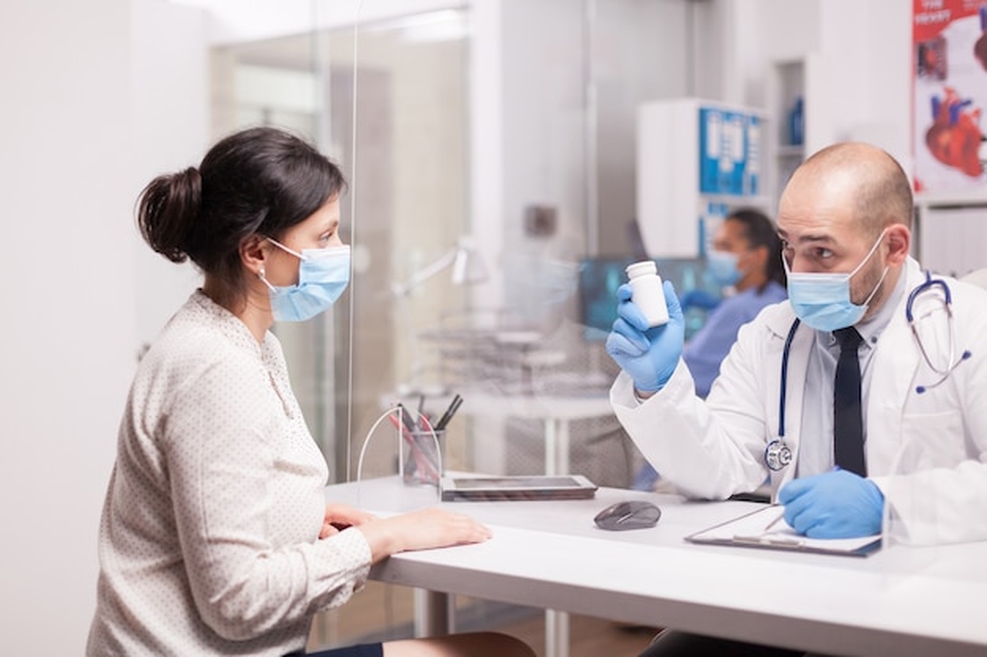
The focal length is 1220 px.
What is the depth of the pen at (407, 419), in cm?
217.4
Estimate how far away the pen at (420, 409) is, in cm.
223.2
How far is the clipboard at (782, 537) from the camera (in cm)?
158.0
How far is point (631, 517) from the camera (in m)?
1.743
